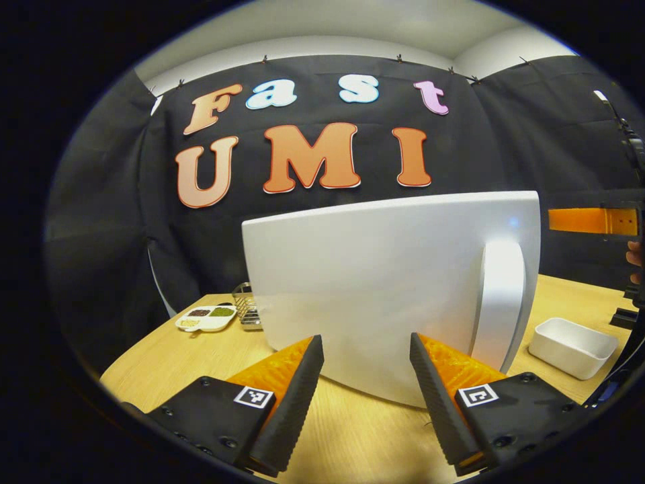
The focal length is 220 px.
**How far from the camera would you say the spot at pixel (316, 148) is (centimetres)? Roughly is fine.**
It's 83 cm away.

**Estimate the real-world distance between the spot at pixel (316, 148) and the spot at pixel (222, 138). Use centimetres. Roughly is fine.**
Roughly 45 cm.

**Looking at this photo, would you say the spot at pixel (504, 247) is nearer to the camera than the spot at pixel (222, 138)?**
Yep.

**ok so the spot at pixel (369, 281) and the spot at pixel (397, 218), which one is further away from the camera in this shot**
I'd go with the spot at pixel (369, 281).

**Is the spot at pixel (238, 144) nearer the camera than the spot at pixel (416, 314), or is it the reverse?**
Going with the spot at pixel (416, 314).

